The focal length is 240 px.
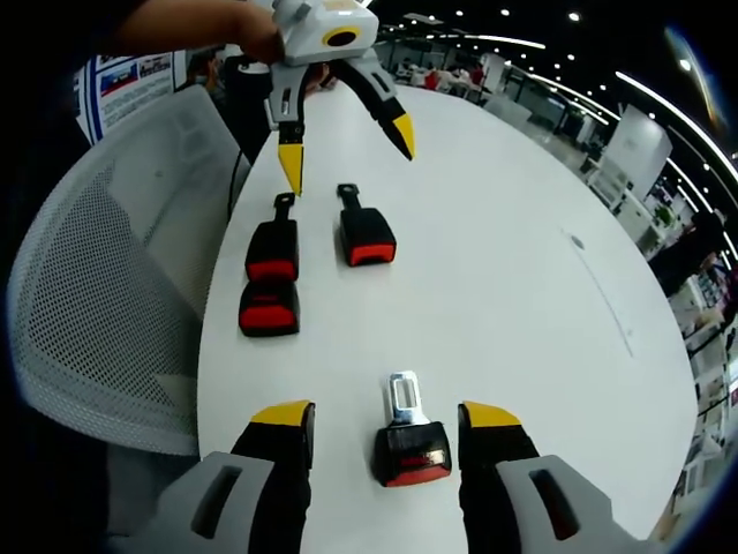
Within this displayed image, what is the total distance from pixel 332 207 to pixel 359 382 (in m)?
0.221

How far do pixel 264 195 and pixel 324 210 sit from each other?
98 mm

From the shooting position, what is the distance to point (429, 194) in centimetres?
35.6

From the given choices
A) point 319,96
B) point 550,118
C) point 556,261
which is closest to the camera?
point 556,261

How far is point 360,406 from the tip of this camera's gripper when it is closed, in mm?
60

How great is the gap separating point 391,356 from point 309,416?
0.118 metres

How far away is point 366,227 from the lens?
0.805 ft

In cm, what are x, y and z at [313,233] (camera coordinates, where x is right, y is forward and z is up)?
(-7.3, 27.2, 6.1)

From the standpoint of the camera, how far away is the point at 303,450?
6.8cm

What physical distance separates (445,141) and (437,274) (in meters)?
0.470

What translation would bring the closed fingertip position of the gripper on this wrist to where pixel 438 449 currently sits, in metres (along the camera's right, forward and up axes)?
(0.038, 0.009, -0.047)

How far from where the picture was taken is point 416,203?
335 millimetres

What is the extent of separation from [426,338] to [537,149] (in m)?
1.110

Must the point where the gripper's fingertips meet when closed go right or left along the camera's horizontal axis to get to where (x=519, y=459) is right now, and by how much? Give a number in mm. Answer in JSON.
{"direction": "right", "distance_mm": 43}

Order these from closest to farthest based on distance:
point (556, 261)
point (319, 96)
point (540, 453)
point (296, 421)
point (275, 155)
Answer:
point (296, 421), point (540, 453), point (556, 261), point (275, 155), point (319, 96)

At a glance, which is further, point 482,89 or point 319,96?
point 482,89

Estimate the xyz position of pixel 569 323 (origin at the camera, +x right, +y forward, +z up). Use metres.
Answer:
(0.255, 0.249, -0.049)

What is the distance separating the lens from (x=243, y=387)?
0.544 feet

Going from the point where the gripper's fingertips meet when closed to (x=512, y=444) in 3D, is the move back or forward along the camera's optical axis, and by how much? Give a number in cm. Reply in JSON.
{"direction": "back", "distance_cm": 6.2}

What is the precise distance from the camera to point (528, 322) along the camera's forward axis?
241mm

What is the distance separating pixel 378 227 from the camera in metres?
0.247

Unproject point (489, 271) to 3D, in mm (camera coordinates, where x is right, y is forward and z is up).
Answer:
(138, 277, 18)

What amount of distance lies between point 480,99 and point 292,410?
17.515 ft

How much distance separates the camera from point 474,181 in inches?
16.37

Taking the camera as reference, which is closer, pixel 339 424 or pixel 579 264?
pixel 339 424

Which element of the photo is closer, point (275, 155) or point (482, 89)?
point (275, 155)

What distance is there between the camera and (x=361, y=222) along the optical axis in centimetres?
25.1
